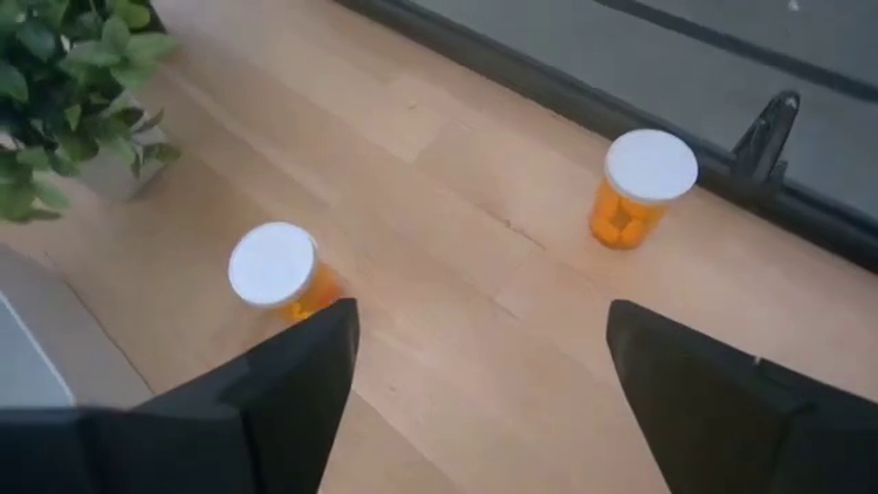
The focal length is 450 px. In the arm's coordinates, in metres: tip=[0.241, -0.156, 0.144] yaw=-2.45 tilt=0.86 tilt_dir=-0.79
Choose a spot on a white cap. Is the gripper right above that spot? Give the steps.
White cap: pixel (272, 261)
Going straight down, the gripper lands at: (488, 421)
Offset right in the image ≈ -0.106 m
Offset up in the image ≈ 0.067 m
Image right, in the arm's axes = (cos(yaw), sin(yaw)) = (cos(-2.45), sin(-2.45)) = (-0.770, -0.638)
Image up, in the arm's axes = (-sin(yaw), cos(yaw)) = (0.638, -0.770)
Move = offset right × image right + offset up × image up = -0.106 × (-0.770, -0.638) + 0.067 × (0.638, -0.770) = (0.124, 0.016) m
Target = tip + move = (0.241, -0.156) + (0.124, 0.016) = (0.365, -0.140) m
Distance to move = √(0.124² + 0.016²) = 0.125 m
Lined up (within 0.02 m)? 0.125 ≥ 0.02, so no
